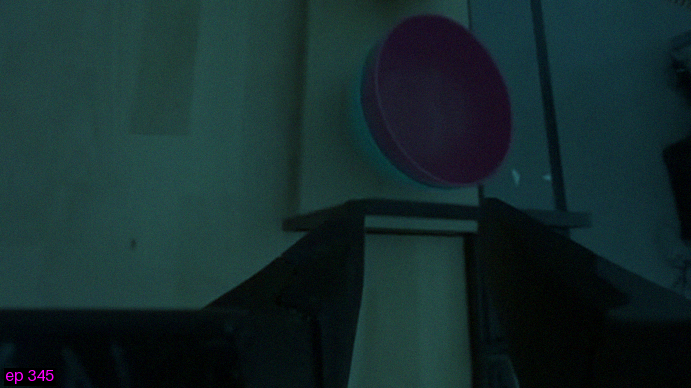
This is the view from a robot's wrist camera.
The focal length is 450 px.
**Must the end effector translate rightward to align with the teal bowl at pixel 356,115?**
Nope

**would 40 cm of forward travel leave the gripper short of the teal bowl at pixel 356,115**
Nope

